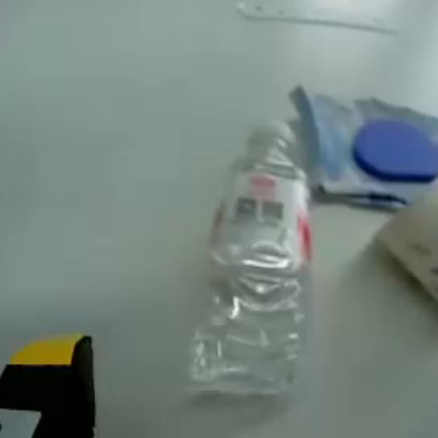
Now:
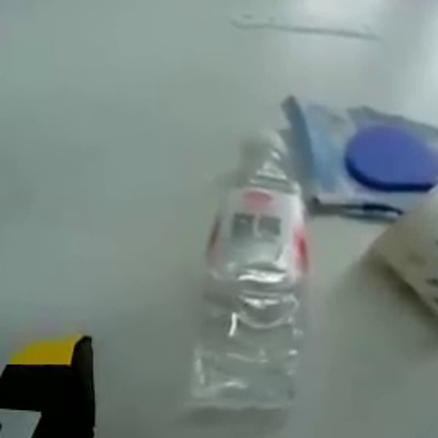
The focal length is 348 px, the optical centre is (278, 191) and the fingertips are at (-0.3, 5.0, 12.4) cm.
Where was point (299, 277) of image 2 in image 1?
[302, 262]
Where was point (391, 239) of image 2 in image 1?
[396, 228]
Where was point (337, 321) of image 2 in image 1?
[340, 308]
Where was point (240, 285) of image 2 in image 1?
[243, 268]
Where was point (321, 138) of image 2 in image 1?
[328, 128]
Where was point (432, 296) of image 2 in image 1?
[436, 286]
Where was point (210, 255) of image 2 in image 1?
[213, 240]
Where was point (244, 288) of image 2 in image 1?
[247, 272]
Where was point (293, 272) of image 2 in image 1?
[296, 257]
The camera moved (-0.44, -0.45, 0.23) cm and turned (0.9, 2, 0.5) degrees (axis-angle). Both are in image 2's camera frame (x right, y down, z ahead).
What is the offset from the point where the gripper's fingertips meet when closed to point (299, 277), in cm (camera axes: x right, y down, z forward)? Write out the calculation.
Same point in image 1: (302, 262)
Lens distortion: small
Without the rotation = (302, 262) rotated by (-0.9, -2, -0.5) degrees = (291, 267)
Parallax in y = 267 − 277 = -10 px
Pixels from centre = 267 − 191 = 76 px
Depth = (focal length × move down − pixels from centre × move ahead) / parallax = (348 × (-0.45) − 76 × 0.23) / (-10) = (-156.6 − 17.48) / (-10) = -174.08 / (-10) = 17.4 cm
Right of the camera = (x − centre x) × depth / focal length = (299 − 278) × 17.4 / 348 = 1.1 cm
Down from the camera = (y − centre y) × depth / focal length = (277 − 191) × 17.4 / 348 = 4.3 cm
Offset = (right, down, depth) − fingertips = (1.1, 4.3, 17.4) − (-0.3, 5.0, 12.4) = (1.4, -0.7, 5.0) cm
Would the fingertips close on that exact spot? no
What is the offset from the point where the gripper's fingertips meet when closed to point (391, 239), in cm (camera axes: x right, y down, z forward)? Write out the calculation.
Same point in image 1: (396, 228)
Lens distortion: small
Without the rotation = (396, 228) rotated by (-0.9, -2, -0.5) degrees = (383, 232)
Parallax in x = 383 − 391 = -8 px, too small to triangulate
Depth ≈ 21.2 cm
Right of the camera ≈ 7.2 cm
Down from the camera ≈ 3.1 cm
Offset = (right, down, depth) − fingertips = (7.2, 3.1, 21.2) − (-0.3, 5.0, 12.4) = (7.5, -1.9, 8.8) cm
Would the fingertips close on that exact spot? no
